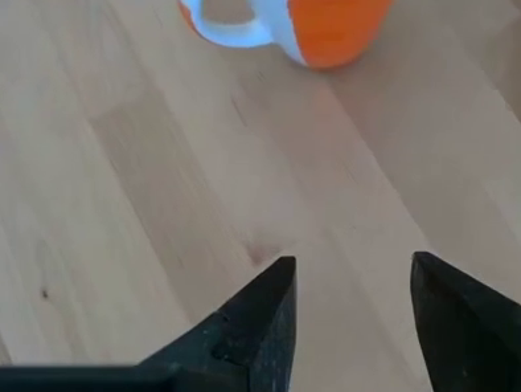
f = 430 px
The horizontal and vertical correction to target the handle is 45 mm to the left and 59 mm up.
The camera sees the mug located at <319, 1> at a depth of 193 mm.
The planar move that aligns the end effector with the mug located at <319, 1> is 8 mm to the left and 73 mm up.
